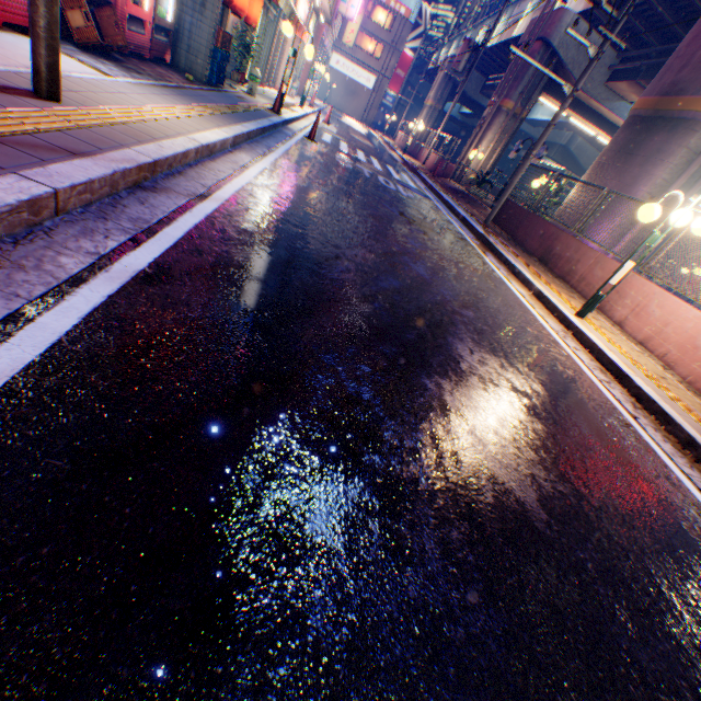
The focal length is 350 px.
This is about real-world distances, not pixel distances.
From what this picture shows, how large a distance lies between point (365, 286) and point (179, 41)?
936 centimetres

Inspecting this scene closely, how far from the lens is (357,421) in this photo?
2.06m

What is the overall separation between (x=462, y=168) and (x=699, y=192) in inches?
648

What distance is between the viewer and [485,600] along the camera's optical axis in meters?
1.53

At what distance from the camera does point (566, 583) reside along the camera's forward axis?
5.92 feet

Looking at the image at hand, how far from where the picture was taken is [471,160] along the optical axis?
20.9 meters

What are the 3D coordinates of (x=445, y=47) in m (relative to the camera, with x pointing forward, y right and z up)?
(43.50, 11.76, 37.59)

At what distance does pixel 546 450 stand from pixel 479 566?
1.43 metres

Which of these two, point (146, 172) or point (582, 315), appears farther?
point (582, 315)

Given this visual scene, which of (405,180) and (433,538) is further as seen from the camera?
(405,180)

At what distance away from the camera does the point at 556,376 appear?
415 cm

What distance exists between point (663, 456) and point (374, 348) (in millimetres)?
3401

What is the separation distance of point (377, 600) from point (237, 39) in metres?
15.4

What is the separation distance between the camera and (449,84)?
121ft

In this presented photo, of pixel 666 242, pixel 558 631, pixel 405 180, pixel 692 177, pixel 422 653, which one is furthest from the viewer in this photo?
pixel 405 180

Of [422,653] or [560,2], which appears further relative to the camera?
[560,2]

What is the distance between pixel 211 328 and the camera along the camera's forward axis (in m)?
2.14

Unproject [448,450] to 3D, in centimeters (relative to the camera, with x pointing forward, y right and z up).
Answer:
(222, 62, -63)

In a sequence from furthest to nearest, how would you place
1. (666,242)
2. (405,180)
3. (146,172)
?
(405,180) > (666,242) > (146,172)

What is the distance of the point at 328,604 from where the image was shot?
4.13 feet

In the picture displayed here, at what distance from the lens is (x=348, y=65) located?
44938mm

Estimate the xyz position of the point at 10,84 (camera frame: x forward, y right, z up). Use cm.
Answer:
(319, -309, 241)

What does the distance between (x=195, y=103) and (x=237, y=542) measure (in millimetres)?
7652
